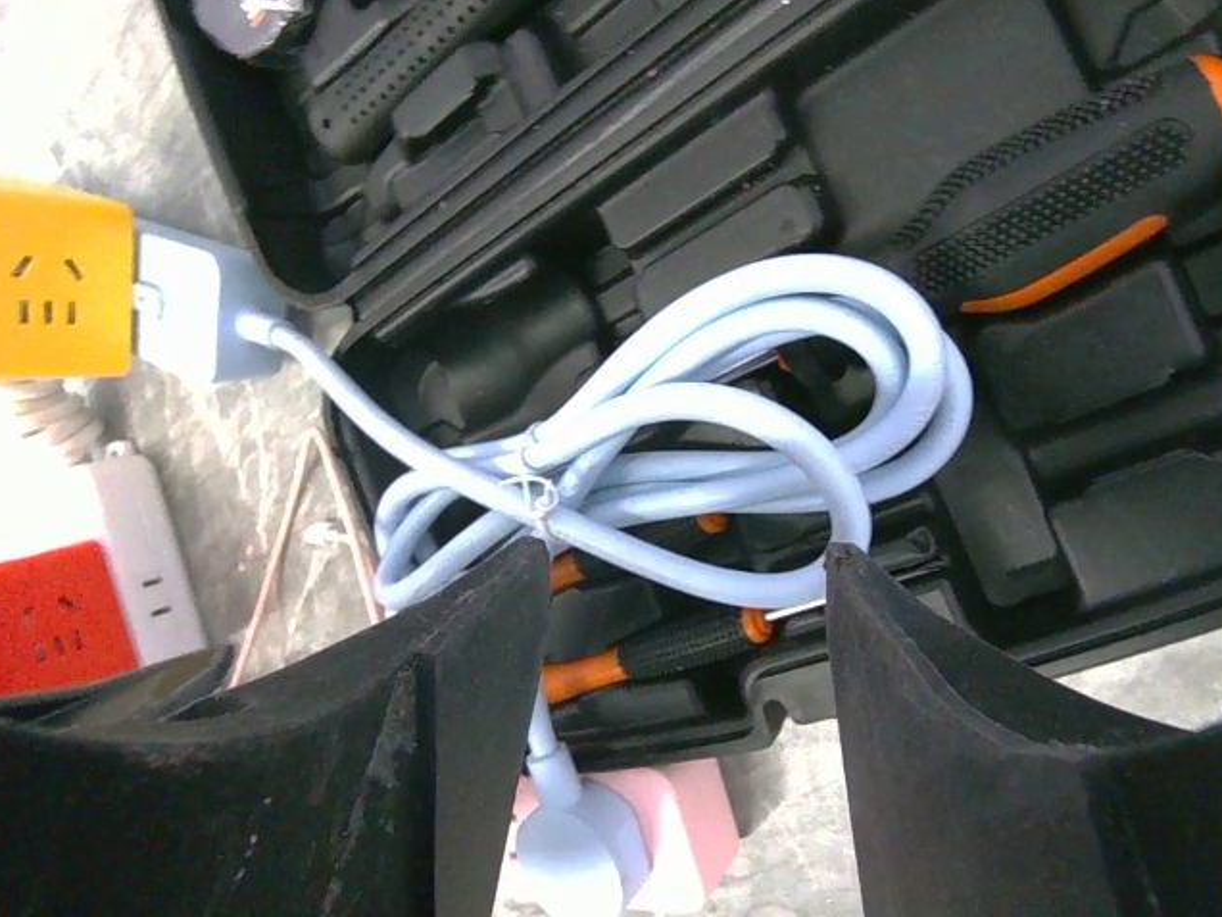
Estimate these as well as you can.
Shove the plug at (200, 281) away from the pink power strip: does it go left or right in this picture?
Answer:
left
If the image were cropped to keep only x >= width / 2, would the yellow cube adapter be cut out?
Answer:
yes
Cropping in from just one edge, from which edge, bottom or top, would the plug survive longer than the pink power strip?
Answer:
bottom
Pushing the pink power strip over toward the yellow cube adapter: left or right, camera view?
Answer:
left
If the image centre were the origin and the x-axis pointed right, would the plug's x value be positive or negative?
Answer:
negative
